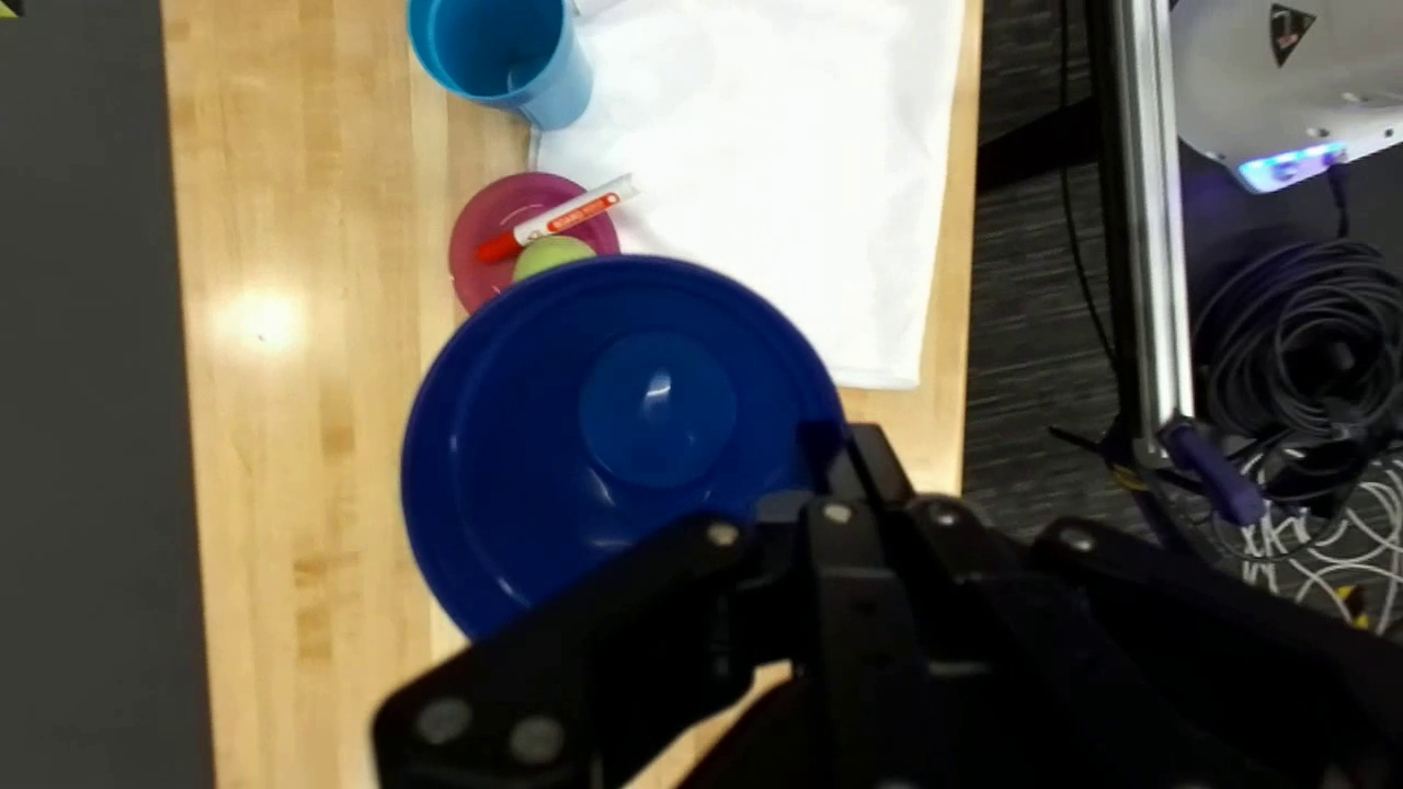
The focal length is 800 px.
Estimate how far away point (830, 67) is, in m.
0.582
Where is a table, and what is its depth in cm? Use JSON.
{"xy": [286, 526], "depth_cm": 63.1}
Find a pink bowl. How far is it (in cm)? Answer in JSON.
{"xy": [479, 218], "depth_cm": 55.6}
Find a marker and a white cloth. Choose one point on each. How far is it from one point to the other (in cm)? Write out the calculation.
Marker: pixel (559, 218), depth ≈ 53.8 cm
White cloth: pixel (768, 197), depth ≈ 59.6 cm
Offset across the image ≈ 14.8 cm
Depth offset = 59.6 - 53.8 = 5.8 cm
Straight-line distance = √(offset across the image² + depth offset²) = √(14.8² + 5.8²) = 15.9 cm
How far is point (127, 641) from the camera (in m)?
1.454
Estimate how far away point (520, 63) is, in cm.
55.6
